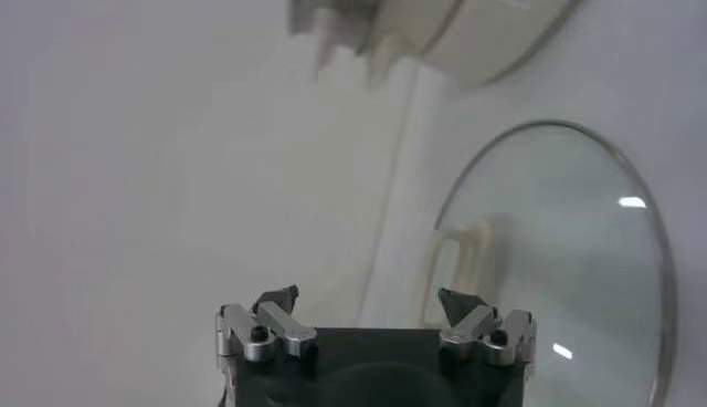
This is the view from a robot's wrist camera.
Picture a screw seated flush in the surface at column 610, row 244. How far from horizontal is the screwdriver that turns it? ~90°
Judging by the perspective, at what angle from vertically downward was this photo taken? ~77°
